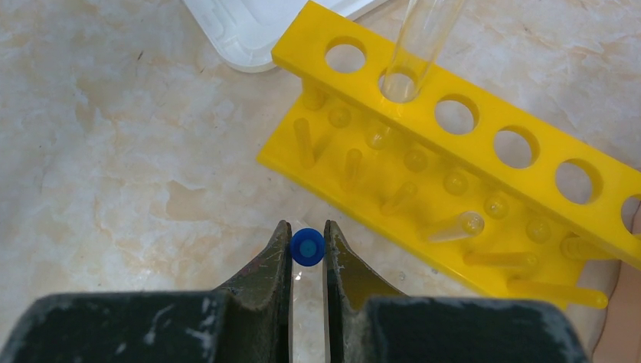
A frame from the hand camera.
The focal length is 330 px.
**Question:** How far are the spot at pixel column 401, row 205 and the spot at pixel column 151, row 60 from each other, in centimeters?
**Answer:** 23cm

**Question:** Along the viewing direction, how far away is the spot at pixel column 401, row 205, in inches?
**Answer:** 9in

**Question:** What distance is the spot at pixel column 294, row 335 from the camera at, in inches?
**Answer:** 9in

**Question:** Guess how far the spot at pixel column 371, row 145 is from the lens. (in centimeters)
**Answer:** 24cm

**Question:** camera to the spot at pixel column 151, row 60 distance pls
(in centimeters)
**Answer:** 28cm

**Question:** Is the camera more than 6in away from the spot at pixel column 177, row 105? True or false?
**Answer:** true

